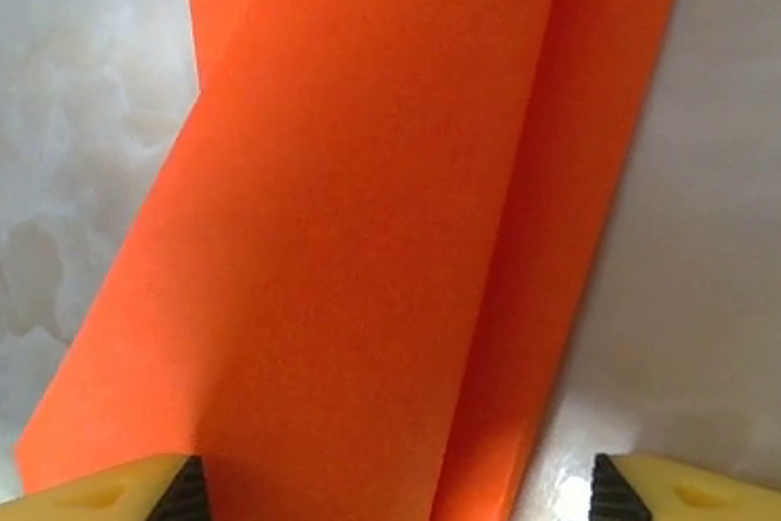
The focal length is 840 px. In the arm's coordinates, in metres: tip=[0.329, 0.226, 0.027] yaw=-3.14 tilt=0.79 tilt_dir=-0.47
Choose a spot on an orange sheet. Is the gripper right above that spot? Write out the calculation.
Orange sheet: pixel (333, 310)
Where the gripper would land: (401, 495)
Offset right in the image ≈ -0.002 m
Offset up in the image ≈ 0.022 m
Image right, in the arm's axes = (cos(yaw), sin(yaw)) = (cos(-3.14), sin(-3.14)) = (-1.000, -0.002)
Image up, in the arm's axes = (-sin(yaw), cos(yaw)) = (0.002, -1.000)
Move = offset right × image right + offset up × image up = -0.002 × (-1.000, -0.002) + 0.022 × (0.002, -1.000) = (0.002, -0.022) m
New position = tip + move = (0.329, 0.226) + (0.002, -0.022) = (0.331, 0.204) m
Length of the move = √(0.002² + (-0.022)²) = 0.022 m
Lined up (within 0.02 m)? 0.022 ≥ 0.02, so no
